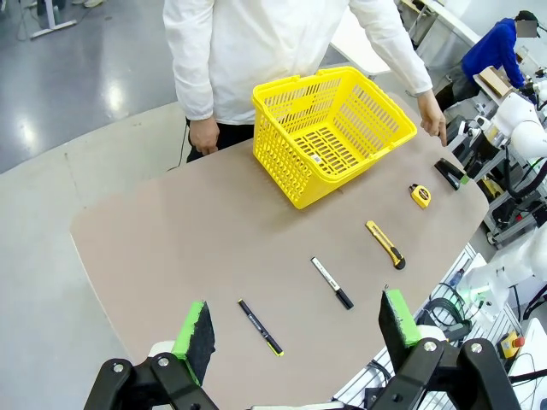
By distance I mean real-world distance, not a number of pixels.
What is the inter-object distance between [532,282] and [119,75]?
3.454m

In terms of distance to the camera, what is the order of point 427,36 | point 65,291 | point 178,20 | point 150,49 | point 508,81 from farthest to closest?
point 427,36, point 150,49, point 508,81, point 65,291, point 178,20

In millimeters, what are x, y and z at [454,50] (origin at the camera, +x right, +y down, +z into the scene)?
(2180, -1898, 2920)

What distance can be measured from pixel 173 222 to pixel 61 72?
7.093 feet

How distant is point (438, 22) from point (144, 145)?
3494 mm

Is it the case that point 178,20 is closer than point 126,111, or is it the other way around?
point 178,20

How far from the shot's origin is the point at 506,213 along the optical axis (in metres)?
2.068

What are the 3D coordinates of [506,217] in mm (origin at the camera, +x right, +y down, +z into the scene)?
(1935, 70, 2048)

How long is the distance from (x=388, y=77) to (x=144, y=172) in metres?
2.657

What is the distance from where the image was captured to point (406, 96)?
2.852 m

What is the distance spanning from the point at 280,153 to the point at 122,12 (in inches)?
116.39

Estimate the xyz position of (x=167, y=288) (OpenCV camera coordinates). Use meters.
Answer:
(-0.200, 0.151, 0.553)

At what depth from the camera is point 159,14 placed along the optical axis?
2474 millimetres

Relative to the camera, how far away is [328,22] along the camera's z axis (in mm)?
661

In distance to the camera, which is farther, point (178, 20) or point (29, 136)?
point (29, 136)

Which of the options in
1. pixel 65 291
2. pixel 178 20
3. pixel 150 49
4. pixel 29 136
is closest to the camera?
pixel 178 20

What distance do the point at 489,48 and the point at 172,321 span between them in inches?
96.02

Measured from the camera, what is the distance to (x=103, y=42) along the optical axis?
209.9cm

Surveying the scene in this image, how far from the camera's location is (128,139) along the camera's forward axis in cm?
170.9

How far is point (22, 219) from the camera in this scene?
50.43 inches

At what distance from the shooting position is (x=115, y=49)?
2081mm

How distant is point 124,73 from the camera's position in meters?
1.973

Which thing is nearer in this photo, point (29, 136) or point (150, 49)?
point (29, 136)
